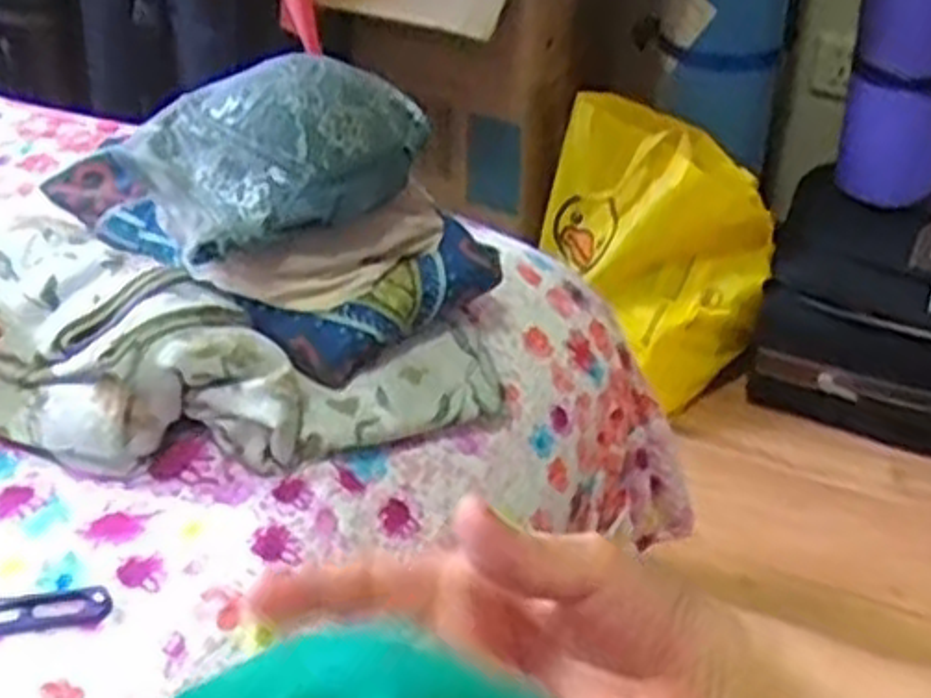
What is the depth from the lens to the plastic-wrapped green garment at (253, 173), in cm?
69.7
